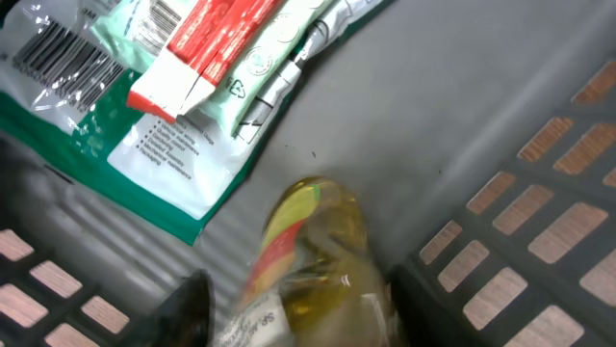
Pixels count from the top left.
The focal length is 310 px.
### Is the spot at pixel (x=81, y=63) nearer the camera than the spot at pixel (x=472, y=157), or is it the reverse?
spot at pixel (x=81, y=63)

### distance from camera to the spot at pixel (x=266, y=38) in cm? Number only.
14.0

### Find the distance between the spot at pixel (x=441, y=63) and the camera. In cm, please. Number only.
17.1

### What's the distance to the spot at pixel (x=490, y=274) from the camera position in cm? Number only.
12.8

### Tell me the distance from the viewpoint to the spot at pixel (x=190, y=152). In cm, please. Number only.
17.5

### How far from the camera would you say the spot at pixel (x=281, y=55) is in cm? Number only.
14.4

